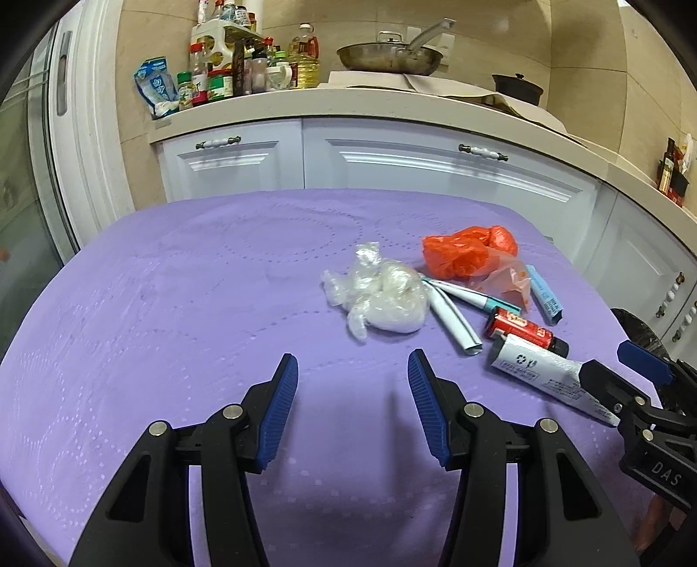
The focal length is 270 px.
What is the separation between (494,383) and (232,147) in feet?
2.124

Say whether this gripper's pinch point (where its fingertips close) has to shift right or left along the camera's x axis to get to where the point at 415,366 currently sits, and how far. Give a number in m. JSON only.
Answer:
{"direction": "right", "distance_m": 0.027}

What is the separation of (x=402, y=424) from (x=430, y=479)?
3.6 cm

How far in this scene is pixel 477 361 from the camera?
0.166 meters

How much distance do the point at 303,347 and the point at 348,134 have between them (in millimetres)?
485

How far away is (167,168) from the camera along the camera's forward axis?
0.529 meters

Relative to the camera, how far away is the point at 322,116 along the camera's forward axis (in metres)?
0.463

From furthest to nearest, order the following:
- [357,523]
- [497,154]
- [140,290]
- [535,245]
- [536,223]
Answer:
1. [536,223]
2. [497,154]
3. [535,245]
4. [140,290]
5. [357,523]

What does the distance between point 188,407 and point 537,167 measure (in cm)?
73.7

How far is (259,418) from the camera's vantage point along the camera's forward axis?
75 mm

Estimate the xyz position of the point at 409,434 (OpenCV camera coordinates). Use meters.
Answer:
(0.031, 0.077, 0.129)

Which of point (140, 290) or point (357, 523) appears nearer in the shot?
point (357, 523)

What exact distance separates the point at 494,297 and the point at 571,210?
63.2 cm

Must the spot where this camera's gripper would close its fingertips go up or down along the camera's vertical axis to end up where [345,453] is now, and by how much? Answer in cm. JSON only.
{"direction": "down", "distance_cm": 4.8}

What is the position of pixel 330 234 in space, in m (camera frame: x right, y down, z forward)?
(-0.024, -0.064, 0.288)

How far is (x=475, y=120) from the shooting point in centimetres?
42.3

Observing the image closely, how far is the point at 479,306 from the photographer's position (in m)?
0.198

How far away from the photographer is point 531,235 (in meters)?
0.328

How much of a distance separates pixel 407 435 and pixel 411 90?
662mm

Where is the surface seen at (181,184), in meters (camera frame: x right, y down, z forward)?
(-0.455, -0.287, 0.562)

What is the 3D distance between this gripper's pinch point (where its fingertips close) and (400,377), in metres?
0.043

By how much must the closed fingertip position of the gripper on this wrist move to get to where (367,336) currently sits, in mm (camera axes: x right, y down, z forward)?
(10, -5, 51)

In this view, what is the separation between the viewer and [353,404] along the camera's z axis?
142 millimetres

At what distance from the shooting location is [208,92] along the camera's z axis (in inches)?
17.57

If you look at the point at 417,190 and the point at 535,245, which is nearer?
the point at 535,245

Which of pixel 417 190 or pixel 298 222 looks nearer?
pixel 298 222

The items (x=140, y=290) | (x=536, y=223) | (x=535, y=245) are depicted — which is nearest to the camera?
(x=140, y=290)
